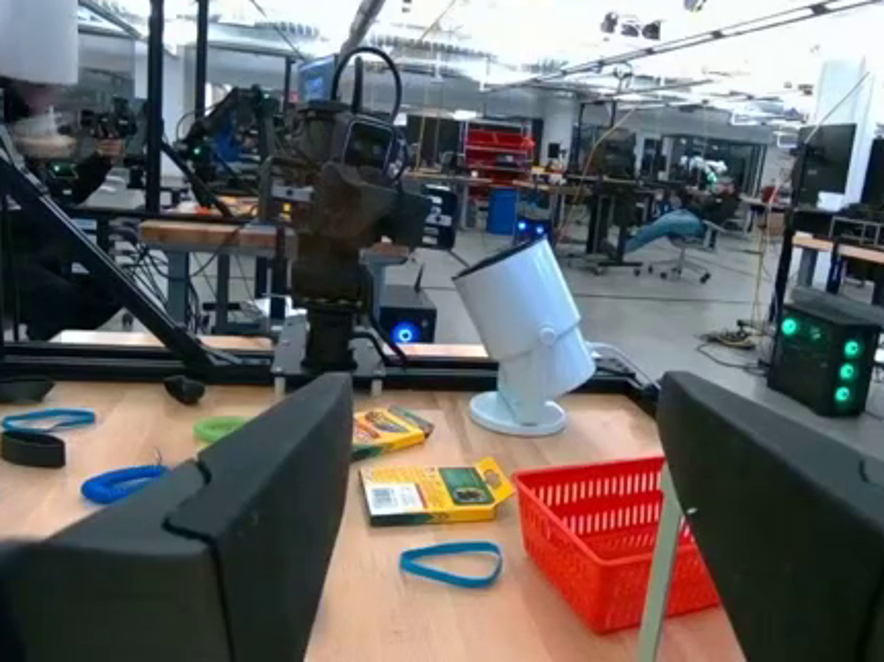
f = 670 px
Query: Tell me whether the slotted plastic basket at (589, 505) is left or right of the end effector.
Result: Right.
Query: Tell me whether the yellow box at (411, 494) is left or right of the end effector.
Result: Left.
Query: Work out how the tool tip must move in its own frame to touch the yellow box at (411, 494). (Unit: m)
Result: Left by 0.043 m, then down by 0.278 m, then forward by 0.337 m.
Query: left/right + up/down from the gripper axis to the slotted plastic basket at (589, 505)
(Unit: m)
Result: Right by 0.090 m, then down by 0.266 m.
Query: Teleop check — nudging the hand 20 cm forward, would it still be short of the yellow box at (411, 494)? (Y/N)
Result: Y.
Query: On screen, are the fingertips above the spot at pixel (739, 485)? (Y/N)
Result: Y.
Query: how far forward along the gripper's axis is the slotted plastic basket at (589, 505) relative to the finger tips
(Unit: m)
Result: 0.309 m.
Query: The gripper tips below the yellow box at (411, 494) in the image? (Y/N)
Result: N.
